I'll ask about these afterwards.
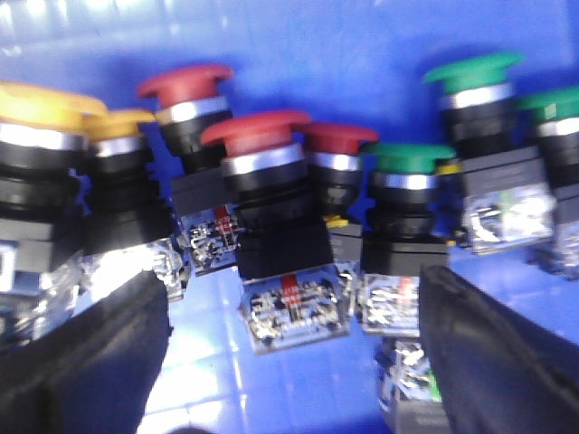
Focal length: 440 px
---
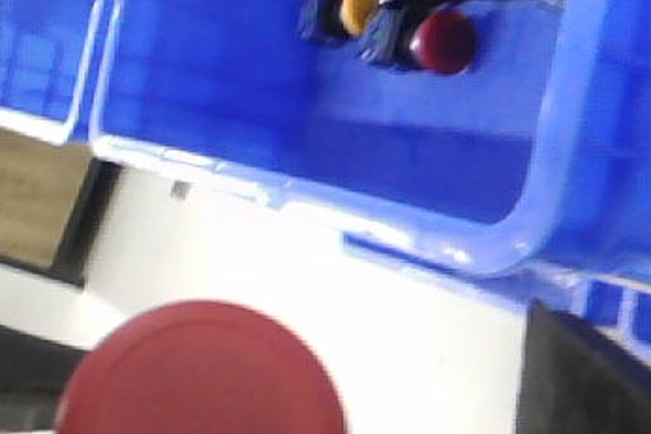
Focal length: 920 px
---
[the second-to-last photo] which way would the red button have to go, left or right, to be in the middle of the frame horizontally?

right

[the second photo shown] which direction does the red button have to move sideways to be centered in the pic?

right

